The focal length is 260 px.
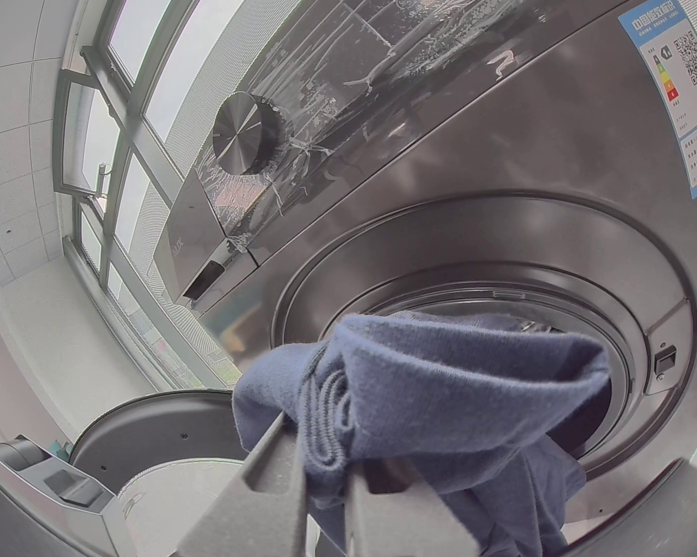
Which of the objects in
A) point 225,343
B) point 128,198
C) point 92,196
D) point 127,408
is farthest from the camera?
point 92,196

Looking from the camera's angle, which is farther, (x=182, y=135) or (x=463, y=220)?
(x=182, y=135)

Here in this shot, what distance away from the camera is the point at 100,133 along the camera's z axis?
1247mm

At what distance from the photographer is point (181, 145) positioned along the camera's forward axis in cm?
113.0

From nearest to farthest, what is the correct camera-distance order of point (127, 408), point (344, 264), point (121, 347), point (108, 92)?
point (344, 264)
point (127, 408)
point (108, 92)
point (121, 347)

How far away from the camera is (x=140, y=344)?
2782 millimetres

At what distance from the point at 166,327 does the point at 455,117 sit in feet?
8.978

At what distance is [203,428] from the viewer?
25.2 cm

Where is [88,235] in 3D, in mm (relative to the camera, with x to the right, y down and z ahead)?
(-3023, -460, 2079)

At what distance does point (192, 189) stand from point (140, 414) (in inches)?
10.57

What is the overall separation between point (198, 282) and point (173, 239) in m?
0.061

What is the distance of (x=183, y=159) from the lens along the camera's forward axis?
3.839ft

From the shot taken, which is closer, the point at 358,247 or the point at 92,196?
the point at 358,247

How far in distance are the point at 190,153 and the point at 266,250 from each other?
136.1 cm

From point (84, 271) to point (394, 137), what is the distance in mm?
4279

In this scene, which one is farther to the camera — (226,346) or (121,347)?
(121,347)

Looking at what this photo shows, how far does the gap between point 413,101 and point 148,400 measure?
15.45 inches

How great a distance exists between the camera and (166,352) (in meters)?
2.588

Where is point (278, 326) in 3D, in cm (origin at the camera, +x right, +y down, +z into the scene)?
(-7.5, 5.3, 26.9)

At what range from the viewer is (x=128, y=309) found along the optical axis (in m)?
2.620

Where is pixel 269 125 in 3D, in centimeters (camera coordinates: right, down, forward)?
(-5.0, -10.0, 14.5)

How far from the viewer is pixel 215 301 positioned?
0.290 meters

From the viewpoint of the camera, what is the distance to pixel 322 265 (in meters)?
0.205
